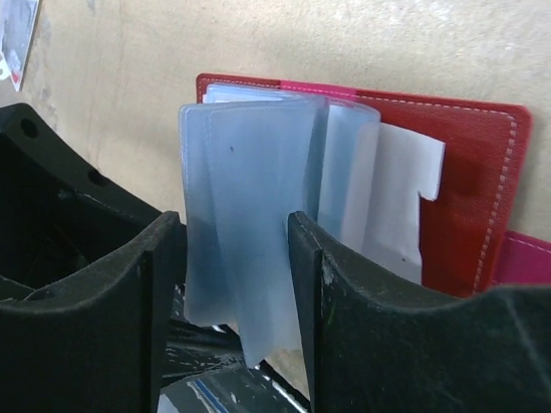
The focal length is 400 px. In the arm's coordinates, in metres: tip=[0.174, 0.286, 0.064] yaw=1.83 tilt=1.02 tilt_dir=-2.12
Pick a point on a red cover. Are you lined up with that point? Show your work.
Red cover: pixel (485, 136)
Spot straight below the gripper: (233, 219)
Error right in the image ≈ 0.065 m
Error up in the image ≈ 0.032 m
Image right, in the arm's axes = (cos(yaw), sin(yaw)) = (cos(1.83), sin(1.83)) = (-0.256, 0.967)
Image up, in the arm's axes = (-sin(yaw), cos(yaw)) = (-0.967, -0.256)
Move = error right × image right + error up × image up = 0.065 × (-0.256, 0.967) + 0.032 × (-0.967, -0.256) = (-0.048, 0.055) m
Goal = tip + move = (0.174, 0.286) + (-0.048, 0.055) = (0.126, 0.341) m
Distance to move = √((-0.048)² + 0.055²) = 0.073 m
Lined up (within 0.02 m)? 0.073 ≥ 0.02, so no
